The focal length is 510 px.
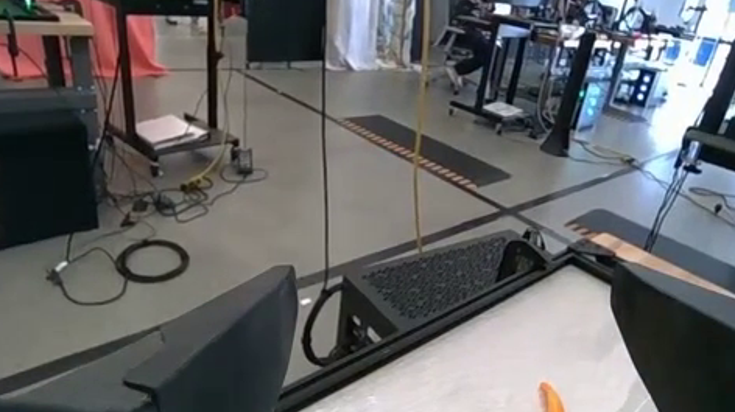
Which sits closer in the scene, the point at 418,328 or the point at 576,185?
the point at 418,328

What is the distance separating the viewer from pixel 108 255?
7.208ft

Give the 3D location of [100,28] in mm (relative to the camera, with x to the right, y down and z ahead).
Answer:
(-1419, -948, 2787)

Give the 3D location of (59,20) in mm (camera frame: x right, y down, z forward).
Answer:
(-1284, -777, 2199)

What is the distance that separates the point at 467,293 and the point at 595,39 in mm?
3366

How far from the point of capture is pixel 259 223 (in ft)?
8.381

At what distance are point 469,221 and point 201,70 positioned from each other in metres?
3.101

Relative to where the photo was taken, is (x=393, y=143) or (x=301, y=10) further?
(x=301, y=10)

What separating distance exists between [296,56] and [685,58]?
3.987 metres

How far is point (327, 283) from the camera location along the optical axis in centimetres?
214.1

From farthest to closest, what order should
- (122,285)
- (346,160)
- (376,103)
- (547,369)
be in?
(376,103), (346,160), (122,285), (547,369)

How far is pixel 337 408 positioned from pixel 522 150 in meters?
3.717

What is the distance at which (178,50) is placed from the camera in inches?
192.07

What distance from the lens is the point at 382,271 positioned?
1.257 m

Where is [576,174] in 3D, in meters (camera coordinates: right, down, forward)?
(1.527, -0.227, 3.566)

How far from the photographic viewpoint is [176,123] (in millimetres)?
3114

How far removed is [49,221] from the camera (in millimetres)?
2247

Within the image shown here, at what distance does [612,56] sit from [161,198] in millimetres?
3805

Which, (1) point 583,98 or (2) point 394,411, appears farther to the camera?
(1) point 583,98

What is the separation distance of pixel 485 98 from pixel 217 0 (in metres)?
2.532

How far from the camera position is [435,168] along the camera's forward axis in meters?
3.418

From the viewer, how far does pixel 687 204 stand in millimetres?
3277

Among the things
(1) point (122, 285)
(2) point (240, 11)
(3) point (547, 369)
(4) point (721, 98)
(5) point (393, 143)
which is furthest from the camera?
(5) point (393, 143)
